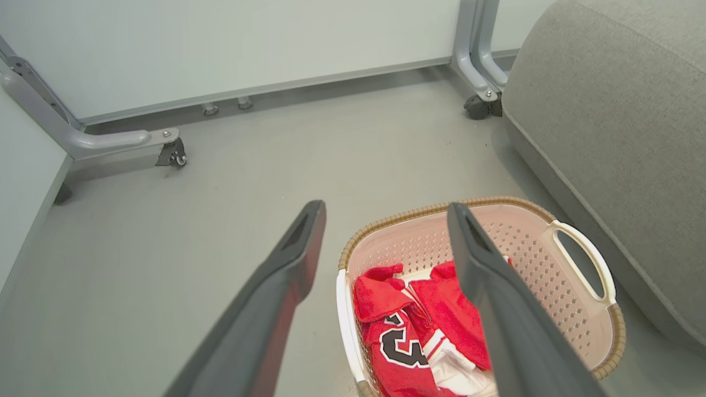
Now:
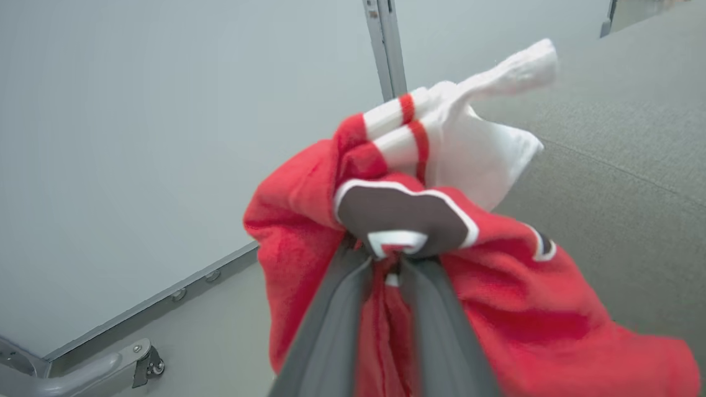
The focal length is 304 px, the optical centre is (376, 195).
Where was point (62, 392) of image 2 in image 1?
[92, 147]
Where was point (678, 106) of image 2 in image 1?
out of view
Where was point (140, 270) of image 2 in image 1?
[183, 65]
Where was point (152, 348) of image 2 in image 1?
[179, 140]
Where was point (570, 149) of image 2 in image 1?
[660, 43]
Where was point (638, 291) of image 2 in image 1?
[661, 199]
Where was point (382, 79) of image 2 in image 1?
out of view
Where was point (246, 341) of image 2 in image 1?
[264, 163]
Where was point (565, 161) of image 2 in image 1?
[648, 54]
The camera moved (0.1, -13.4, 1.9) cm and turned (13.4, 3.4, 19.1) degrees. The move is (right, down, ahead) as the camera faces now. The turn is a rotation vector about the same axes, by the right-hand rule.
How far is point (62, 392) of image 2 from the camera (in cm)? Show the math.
Same point in image 1: (92, 147)
Lens distortion: too large to triangulate
Estimated depth: about 51.4 cm
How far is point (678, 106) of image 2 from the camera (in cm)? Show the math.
Same point in image 1: out of view, so can't triangulate
Estimated depth: about 36.2 cm
